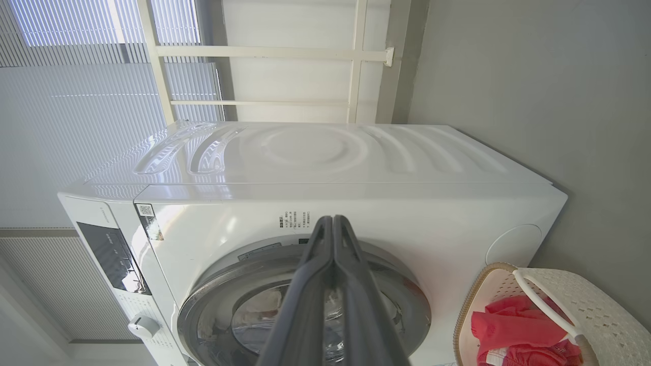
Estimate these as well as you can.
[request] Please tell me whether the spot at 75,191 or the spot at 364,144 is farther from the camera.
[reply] spot at 364,144
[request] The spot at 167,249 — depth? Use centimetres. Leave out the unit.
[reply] 38
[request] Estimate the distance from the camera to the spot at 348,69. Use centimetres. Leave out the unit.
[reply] 104
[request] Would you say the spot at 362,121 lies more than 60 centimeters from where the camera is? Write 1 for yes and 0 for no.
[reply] 1
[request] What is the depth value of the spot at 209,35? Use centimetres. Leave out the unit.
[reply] 96
